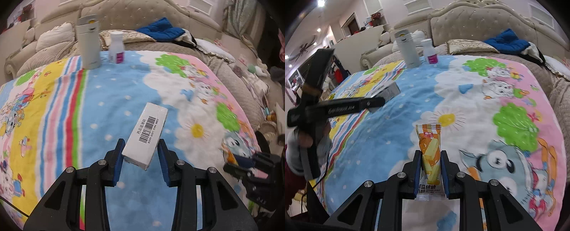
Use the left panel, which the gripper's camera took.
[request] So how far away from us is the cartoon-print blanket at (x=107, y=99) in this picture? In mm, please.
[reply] around 210 mm
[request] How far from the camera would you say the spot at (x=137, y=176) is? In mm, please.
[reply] around 137 mm
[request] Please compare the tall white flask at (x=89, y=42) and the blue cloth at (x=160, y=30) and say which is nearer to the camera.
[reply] the tall white flask
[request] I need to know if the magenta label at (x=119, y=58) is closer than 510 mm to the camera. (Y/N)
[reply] Y
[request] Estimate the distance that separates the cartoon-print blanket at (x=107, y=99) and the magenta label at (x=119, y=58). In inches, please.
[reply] around 6.8 in
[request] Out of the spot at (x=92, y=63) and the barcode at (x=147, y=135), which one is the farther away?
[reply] the spot at (x=92, y=63)
